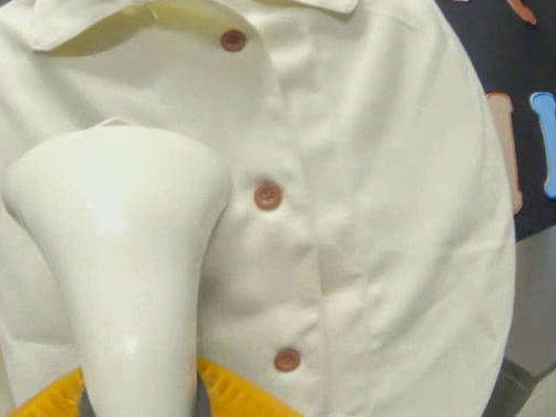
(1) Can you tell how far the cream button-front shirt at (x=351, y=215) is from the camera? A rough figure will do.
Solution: Maybe 198 millimetres.
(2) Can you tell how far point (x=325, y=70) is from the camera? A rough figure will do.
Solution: Maybe 203 millimetres.
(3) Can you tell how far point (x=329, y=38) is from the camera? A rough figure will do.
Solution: Maybe 205 millimetres.
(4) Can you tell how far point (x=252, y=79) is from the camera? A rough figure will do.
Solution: Maybe 193 millimetres.
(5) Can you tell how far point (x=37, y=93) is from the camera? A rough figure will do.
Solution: Maybe 170 millimetres.
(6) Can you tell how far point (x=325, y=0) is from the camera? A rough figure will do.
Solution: Maybe 205 millimetres.
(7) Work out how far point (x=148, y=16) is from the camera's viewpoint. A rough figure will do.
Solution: Depth: 182 millimetres.
